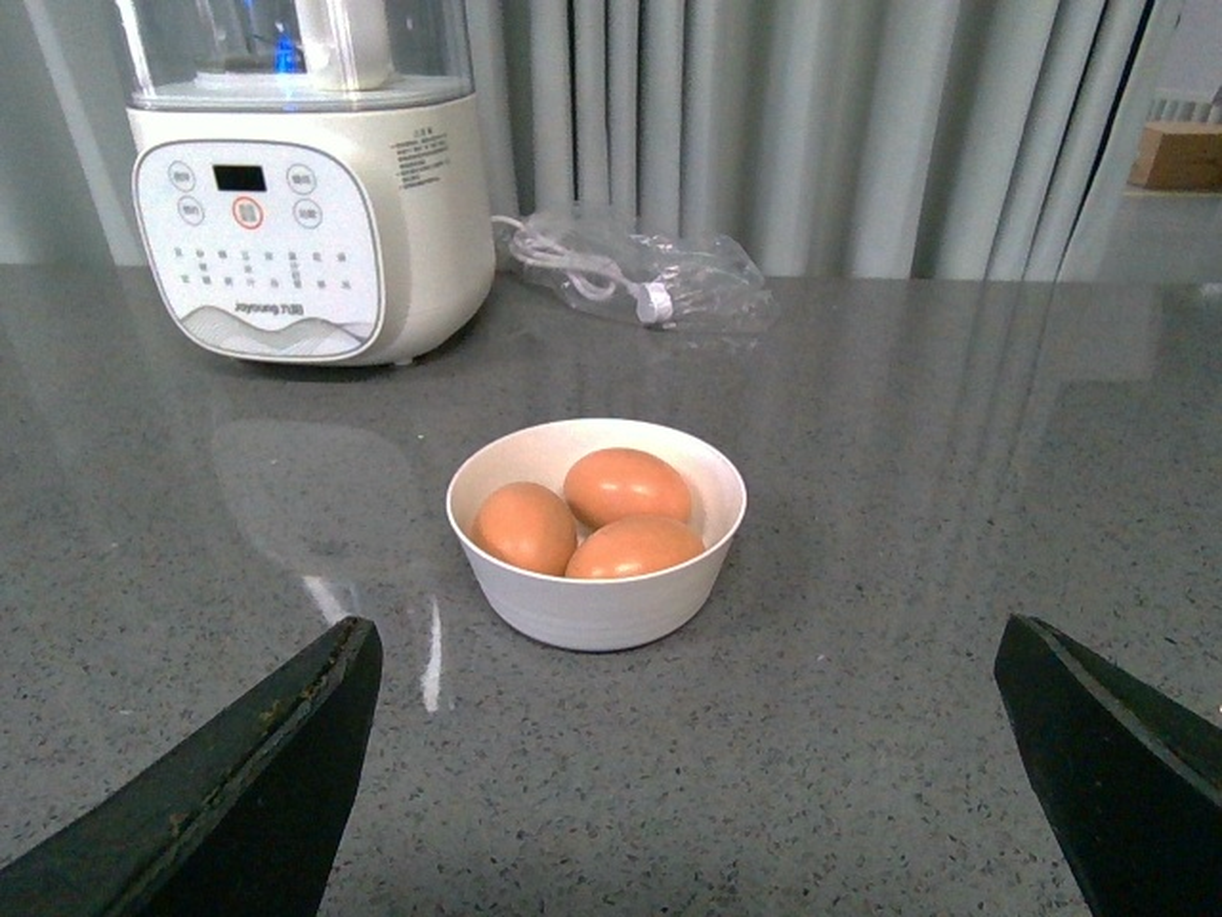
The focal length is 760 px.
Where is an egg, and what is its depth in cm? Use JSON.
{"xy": [524, 526], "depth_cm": 29.2}
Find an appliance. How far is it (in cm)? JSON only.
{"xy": [312, 191], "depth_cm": 43.1}
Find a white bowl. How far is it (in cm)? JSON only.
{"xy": [596, 616], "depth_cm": 27.0}
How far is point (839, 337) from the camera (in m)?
0.58
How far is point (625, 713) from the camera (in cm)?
26.6
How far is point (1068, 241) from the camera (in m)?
0.69
